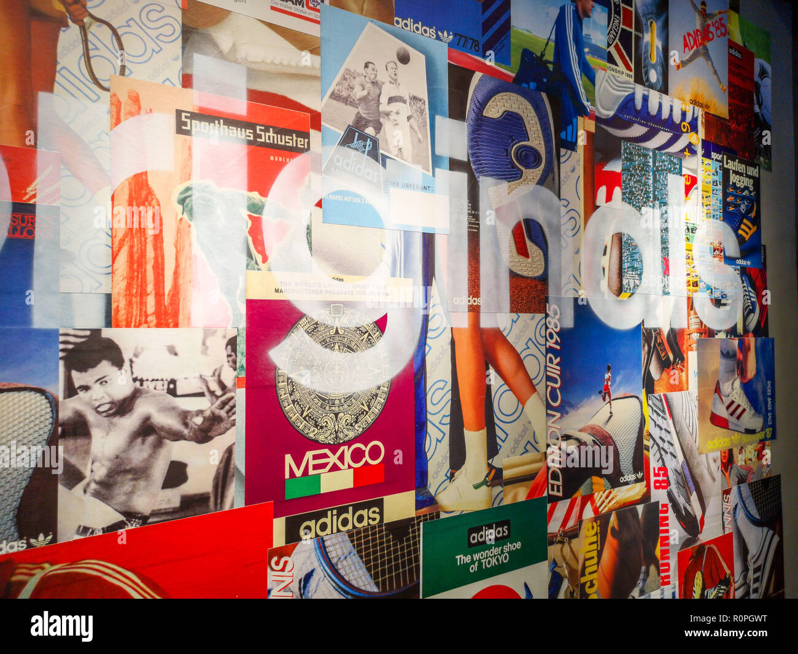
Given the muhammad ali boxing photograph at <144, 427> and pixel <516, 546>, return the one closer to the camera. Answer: the muhammad ali boxing photograph at <144, 427>
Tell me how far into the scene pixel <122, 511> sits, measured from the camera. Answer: about 1.27 metres
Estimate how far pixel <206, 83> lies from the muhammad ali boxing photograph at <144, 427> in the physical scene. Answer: about 0.76 metres
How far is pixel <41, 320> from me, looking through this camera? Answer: about 1.22 metres
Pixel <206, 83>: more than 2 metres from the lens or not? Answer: nope
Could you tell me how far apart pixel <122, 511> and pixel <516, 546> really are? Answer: about 1.04 metres
